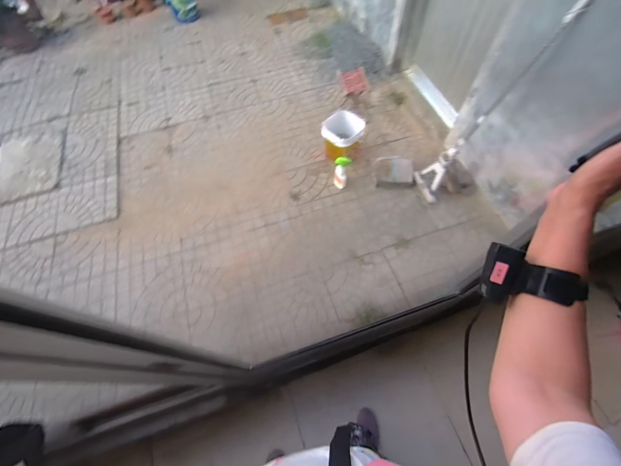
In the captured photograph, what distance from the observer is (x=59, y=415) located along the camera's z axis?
1406mm

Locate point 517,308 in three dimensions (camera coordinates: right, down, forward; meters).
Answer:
(0.241, 0.088, 0.331)

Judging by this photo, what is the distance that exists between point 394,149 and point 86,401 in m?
2.403

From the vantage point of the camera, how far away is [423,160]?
226.2 centimetres

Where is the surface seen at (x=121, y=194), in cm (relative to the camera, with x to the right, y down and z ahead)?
(-134.2, -27.5, 202.3)

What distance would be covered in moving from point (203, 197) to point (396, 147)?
1452mm

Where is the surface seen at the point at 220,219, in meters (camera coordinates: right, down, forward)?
(-0.614, -0.094, 1.932)

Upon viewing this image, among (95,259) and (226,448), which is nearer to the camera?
(226,448)

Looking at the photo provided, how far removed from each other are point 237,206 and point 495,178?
1697 millimetres

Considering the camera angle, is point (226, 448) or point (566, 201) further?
point (226, 448)

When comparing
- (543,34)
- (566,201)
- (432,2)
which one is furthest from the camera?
(432,2)

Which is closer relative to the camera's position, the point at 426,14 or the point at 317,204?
the point at 317,204

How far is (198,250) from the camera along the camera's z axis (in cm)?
182.2

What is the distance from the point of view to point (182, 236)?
1858mm

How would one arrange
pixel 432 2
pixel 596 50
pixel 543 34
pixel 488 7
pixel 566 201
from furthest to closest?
pixel 432 2
pixel 488 7
pixel 543 34
pixel 596 50
pixel 566 201

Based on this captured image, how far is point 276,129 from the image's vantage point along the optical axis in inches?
91.49

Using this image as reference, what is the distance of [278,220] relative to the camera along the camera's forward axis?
1882 millimetres

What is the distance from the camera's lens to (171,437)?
116.8 cm

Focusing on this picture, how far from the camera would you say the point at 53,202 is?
1997 millimetres

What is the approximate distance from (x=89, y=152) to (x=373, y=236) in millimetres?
2302

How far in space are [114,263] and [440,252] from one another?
81.69 inches

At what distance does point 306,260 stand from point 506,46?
1.525 meters

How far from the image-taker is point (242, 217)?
1922 millimetres
